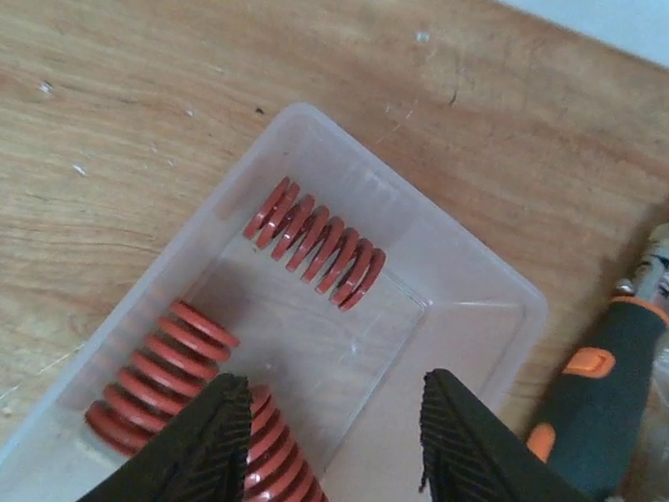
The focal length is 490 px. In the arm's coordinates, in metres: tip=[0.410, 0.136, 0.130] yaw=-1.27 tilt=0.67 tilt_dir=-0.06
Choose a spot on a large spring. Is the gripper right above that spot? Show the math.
Large spring: pixel (284, 478)
Spot straight below the gripper: (267, 345)
Gap right in the picture: about 0.003 m
Gap up in the picture: about -0.044 m
Picture right, in the arm's axes = (cos(yaw), sin(yaw)) = (cos(-1.27), sin(-1.27)) = (0.296, -0.955)
Picture up, in the arm's axes = (-sin(yaw), cos(yaw)) = (0.955, 0.296)
Move = gap right * picture right + gap up * picture up = 0.003 * (0.296, -0.955) + (-0.044) * (0.955, 0.296) = (-0.041, -0.016) m
New position = tip + move = (0.410, 0.136) + (-0.041, -0.016) = (0.369, 0.120) m
Distance to move = sqrt((-0.041)^2 + (-0.016)^2) = 0.044 m
Lined up (within 0.02 m)? 0.044 >= 0.02, so no
